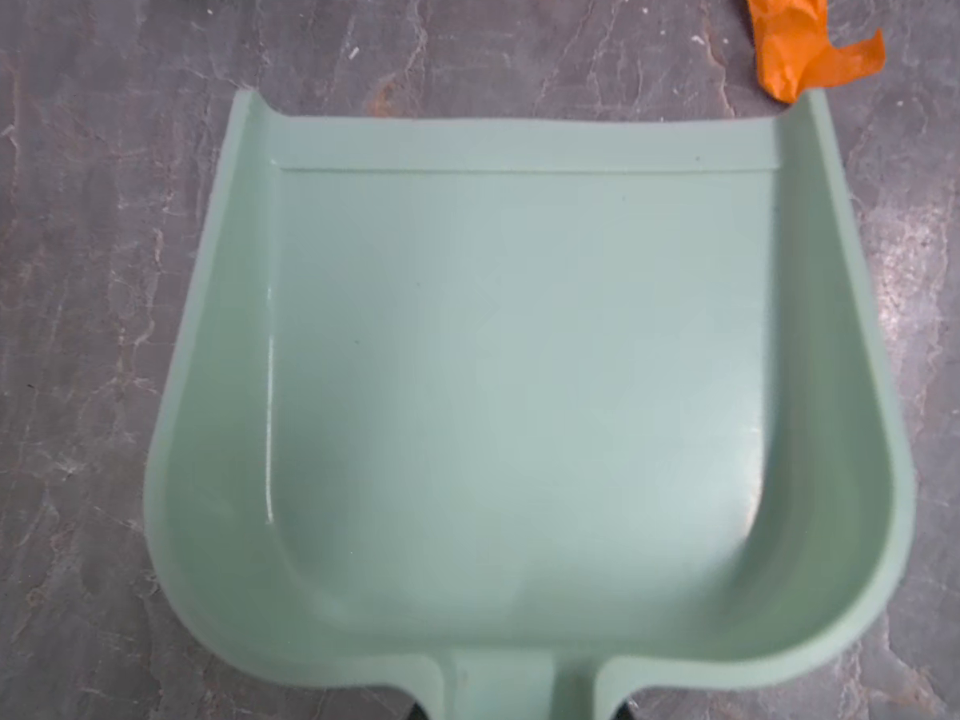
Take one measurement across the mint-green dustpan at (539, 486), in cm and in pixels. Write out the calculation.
True span ≈ 13.3 cm
Edge pixels: (145, 487), (914, 486)
Span in pixels = √((914 − 145)² + (487 − 486)²) = 769 px
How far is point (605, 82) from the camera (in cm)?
21.1
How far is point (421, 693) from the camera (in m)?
0.081
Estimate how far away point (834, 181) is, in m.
0.121
